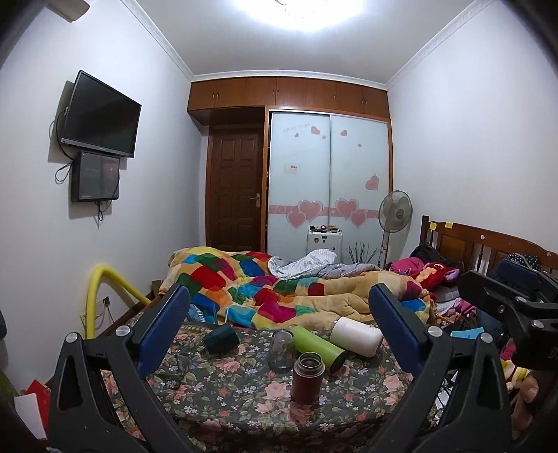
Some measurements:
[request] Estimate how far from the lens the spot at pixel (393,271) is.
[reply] 1.50 metres
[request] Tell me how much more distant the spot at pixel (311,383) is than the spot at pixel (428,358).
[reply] 0.27 metres
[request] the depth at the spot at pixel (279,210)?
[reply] 2.49 metres
